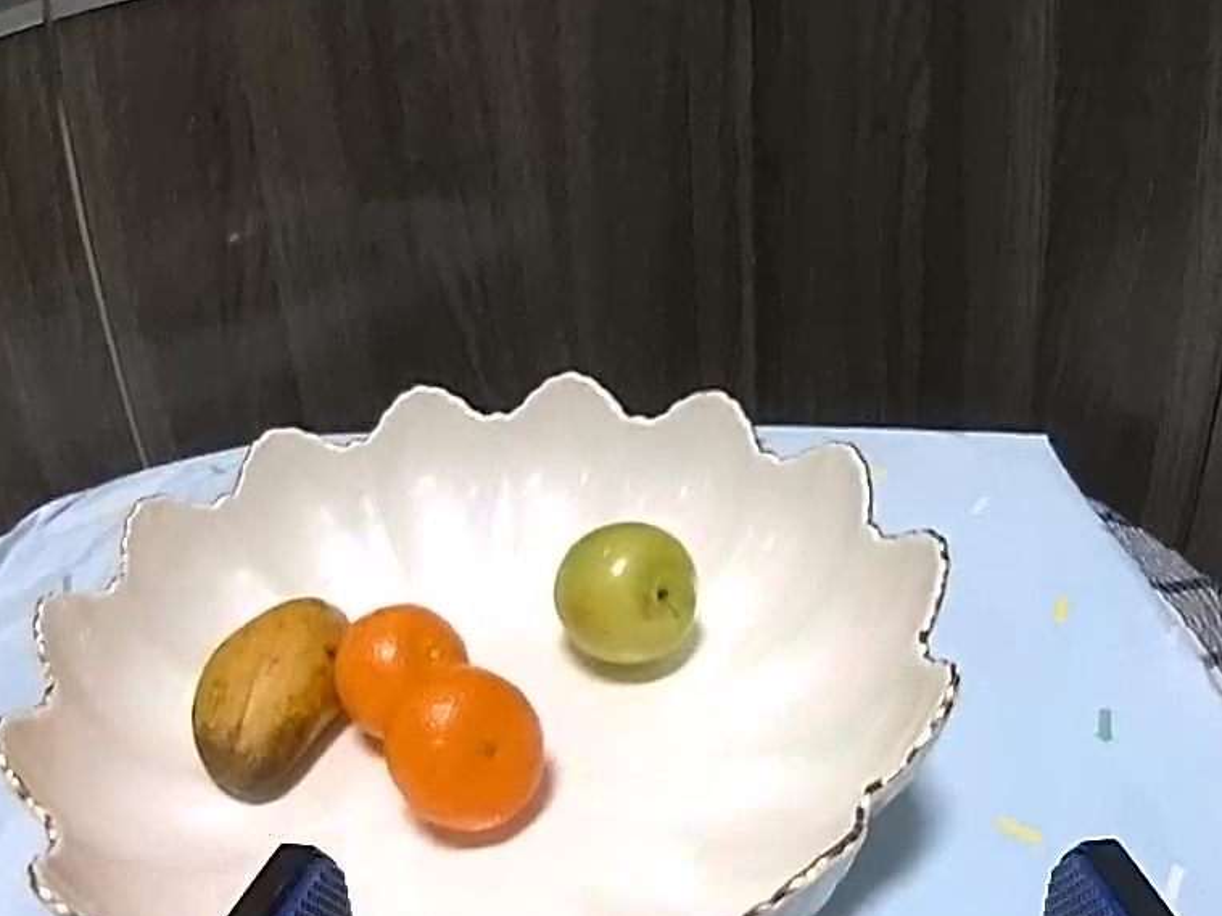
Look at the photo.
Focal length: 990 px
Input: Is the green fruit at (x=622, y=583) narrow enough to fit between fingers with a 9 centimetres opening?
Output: yes
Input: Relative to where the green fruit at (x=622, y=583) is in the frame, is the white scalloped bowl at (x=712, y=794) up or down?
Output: down
